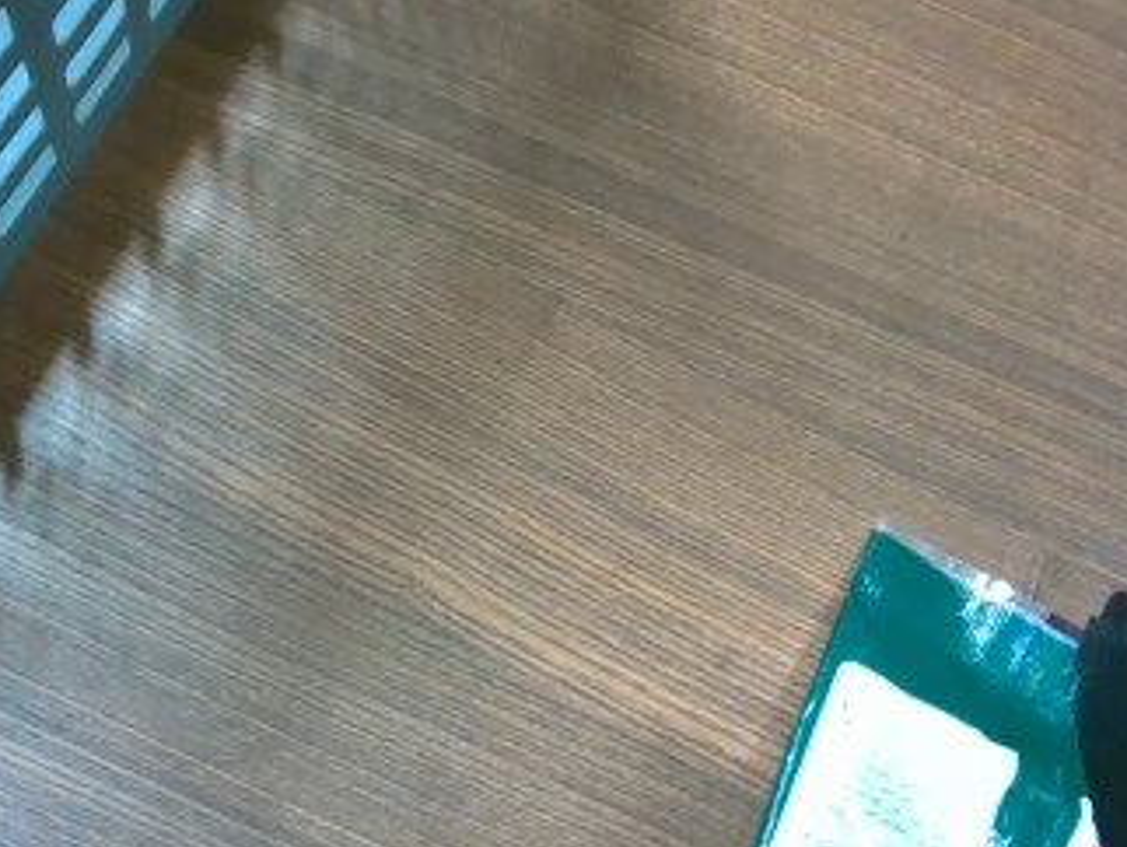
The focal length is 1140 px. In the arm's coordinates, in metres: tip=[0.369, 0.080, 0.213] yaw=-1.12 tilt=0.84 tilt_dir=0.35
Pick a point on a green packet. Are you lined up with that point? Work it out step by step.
Green packet: pixel (929, 796)
Spot straight below the gripper: (402, 693)
Gap right in the picture: about 0.140 m
Gap up in the picture: about -0.025 m
Picture right, in the arm's axes = (cos(yaw), sin(yaw)) = (cos(-1.12), sin(-1.12)) = (0.436, -0.900)
Picture up, in the arm's axes = (-sin(yaw), cos(yaw)) = (0.900, 0.436)
Move = gap right * picture right + gap up * picture up = 0.140 * (0.436, -0.900) + (-0.025) * (0.900, 0.436) = (0.039, -0.137) m
New position = tip + move = (0.369, 0.080) + (0.039, -0.137) = (0.408, -0.057) m
Distance to move = sqrt(0.039^2 + (-0.137)^2) = 0.142 m
Lined up (within 0.02 m)? 0.142 >= 0.02, so no
